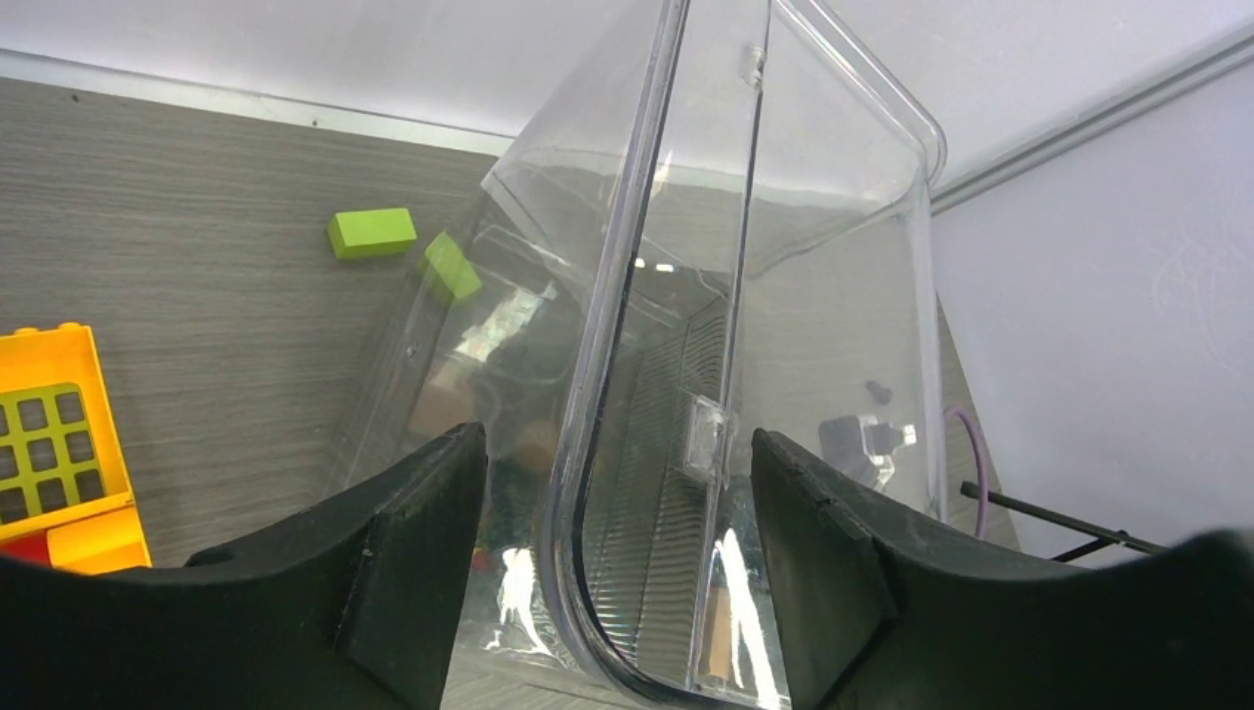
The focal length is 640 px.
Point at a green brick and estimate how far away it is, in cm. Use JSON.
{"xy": [371, 232], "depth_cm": 43.2}
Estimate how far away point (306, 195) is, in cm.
43.4
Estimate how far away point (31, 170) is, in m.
0.35
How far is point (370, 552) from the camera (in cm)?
8.3
